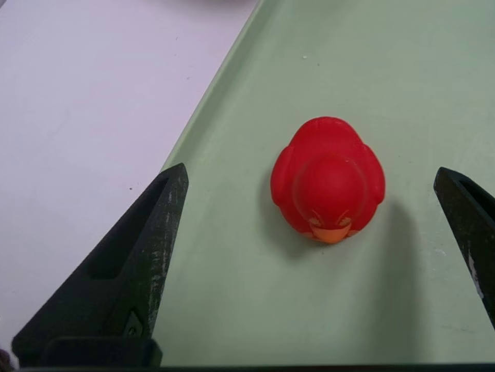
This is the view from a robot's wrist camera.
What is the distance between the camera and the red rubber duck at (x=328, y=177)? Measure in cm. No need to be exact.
11 cm
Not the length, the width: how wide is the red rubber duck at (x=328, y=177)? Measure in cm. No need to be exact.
4 cm
